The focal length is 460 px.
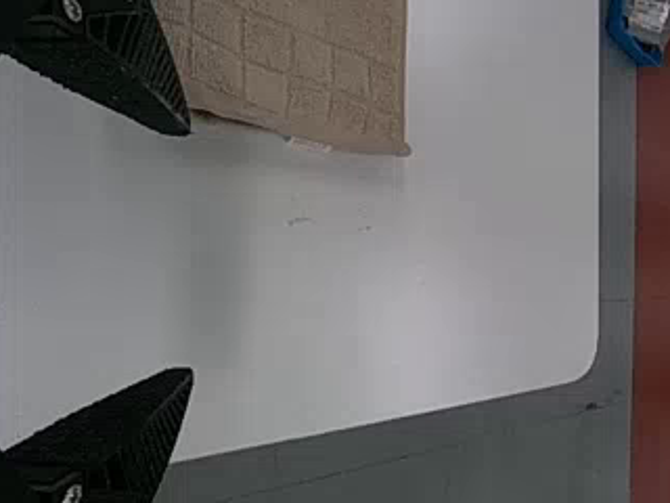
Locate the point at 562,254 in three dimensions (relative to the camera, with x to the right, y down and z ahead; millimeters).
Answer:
(216, 3, 414)

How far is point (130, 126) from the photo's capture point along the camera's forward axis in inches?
9.93

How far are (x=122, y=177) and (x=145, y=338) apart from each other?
0.287 ft

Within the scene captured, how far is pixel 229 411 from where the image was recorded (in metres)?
0.28

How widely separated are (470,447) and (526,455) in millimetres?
285

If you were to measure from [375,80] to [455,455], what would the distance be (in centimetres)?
140.6

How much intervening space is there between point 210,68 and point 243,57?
2.5 centimetres

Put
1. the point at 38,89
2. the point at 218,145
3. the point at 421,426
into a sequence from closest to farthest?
the point at 38,89 → the point at 218,145 → the point at 421,426

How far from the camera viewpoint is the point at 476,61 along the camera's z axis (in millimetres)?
364

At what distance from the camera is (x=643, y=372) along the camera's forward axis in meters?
1.90

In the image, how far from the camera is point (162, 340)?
0.852ft

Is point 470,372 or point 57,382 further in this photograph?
point 470,372

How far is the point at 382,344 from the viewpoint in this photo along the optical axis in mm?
324

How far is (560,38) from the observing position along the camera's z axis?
41.0 cm

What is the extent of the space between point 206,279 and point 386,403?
15.6 centimetres

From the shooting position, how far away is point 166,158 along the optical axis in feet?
0.85

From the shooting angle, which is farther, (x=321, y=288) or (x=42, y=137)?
(x=321, y=288)

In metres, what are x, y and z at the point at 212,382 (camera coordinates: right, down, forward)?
(-0.071, 0.076, 0.272)

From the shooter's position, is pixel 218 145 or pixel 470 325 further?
pixel 470 325

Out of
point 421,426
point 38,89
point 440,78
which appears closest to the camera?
point 38,89

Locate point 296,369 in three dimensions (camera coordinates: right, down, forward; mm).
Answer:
(-24, 76, 295)

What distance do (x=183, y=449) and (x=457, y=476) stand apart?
1.40 m

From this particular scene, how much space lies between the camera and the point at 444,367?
13.80 inches
